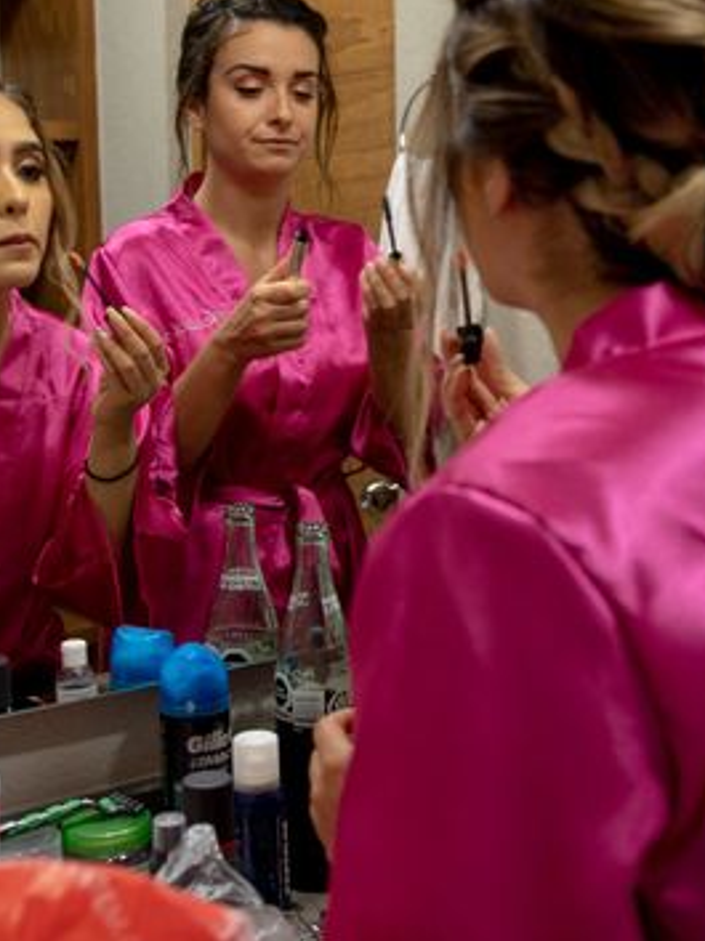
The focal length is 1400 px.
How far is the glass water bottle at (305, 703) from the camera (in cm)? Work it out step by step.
Endpoints: (312, 518), (312, 892)
Real size ≈ 34.0 cm
Size in the image = 892 − 518 = 374 px
Distance from the camera = focal length × real size / size in the image = 1400 × 34.0 / 374 = 127.3 cm
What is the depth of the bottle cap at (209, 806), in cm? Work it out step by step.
Endpoints: (221, 768), (221, 842)
Real size ≈ 6.0 cm
Size in the image = 842 − 768 = 74 px
Distance from the camera = focal length × real size / size in the image = 1400 × 6.0 / 74 = 113.5 cm
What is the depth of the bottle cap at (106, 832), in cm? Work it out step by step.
Endpoints: (61, 835), (151, 835)
Real size ≈ 7.1 cm
Size in the image = 151 − 61 = 90 px
Distance from the camera = focal length × real size / size in the image = 1400 × 7.1 / 90 = 110.4 cm
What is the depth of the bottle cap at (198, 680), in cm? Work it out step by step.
Endpoints: (193, 642), (193, 717)
Real size ≈ 6.8 cm
Size in the image = 717 − 642 = 75 px
Distance from the camera = focal length × real size / size in the image = 1400 × 6.8 / 75 = 126.9 cm
